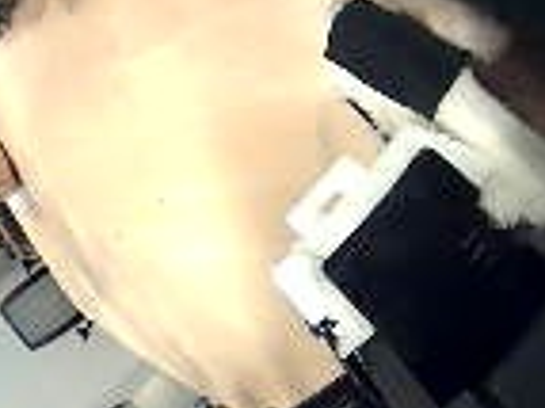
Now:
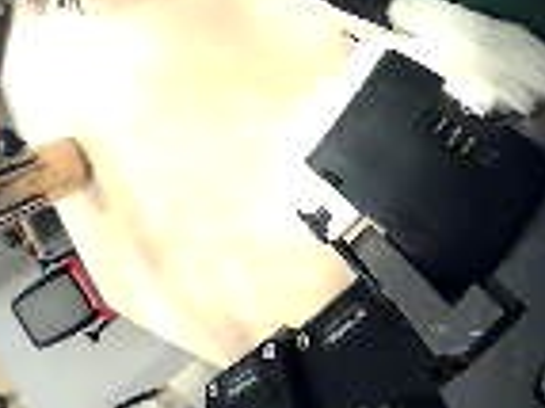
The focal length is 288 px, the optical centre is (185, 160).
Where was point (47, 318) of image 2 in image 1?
[37, 318]
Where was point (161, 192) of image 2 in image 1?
[70, 198]
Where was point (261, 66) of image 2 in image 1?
[110, 17]
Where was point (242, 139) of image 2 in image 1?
[115, 129]
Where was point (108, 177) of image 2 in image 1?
[35, 181]
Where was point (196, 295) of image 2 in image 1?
[133, 312]
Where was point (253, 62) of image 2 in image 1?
[101, 13]
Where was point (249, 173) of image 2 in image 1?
[134, 177]
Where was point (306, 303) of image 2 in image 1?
[239, 344]
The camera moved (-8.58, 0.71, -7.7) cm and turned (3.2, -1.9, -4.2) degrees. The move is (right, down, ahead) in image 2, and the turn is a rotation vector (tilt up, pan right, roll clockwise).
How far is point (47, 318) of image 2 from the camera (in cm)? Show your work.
Same point in image 1: (37, 318)
Lens distortion: too large to triangulate
Depth ~ 170.1 cm
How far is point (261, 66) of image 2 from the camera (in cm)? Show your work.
Same point in image 1: (110, 17)
Lens distortion: too large to triangulate
Depth ~ 21.3 cm
